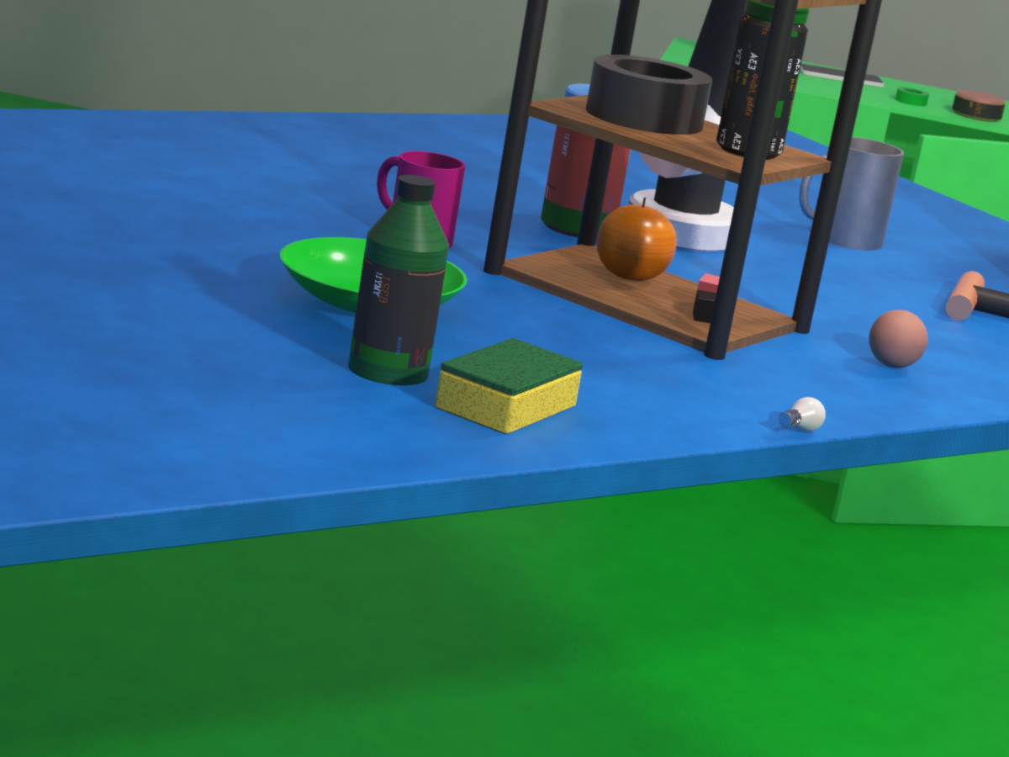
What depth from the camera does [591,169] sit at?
2158mm

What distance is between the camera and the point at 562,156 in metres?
2.222

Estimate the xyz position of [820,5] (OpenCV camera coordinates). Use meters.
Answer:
(0.277, -0.328, 1.875)

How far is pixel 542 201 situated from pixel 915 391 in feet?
1.904

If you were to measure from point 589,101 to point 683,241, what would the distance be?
0.285 m

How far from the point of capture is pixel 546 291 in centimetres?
203.6

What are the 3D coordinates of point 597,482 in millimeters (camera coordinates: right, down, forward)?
(71, 80, 1640)

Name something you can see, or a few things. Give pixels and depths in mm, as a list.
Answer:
- sponge (508, 385): 1652 mm
- mug (862, 195): 2363 mm

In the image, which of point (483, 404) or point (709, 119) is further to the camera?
point (709, 119)

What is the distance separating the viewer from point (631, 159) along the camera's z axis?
262.5 centimetres

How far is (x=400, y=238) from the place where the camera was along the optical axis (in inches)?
66.52

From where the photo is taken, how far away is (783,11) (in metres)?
1.820

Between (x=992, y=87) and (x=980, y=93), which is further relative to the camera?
(x=992, y=87)

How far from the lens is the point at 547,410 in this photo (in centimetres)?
170.4

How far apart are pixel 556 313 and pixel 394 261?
319mm

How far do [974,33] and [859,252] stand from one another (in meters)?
2.828

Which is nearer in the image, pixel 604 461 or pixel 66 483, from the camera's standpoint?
pixel 66 483

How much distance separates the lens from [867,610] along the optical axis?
10.769ft
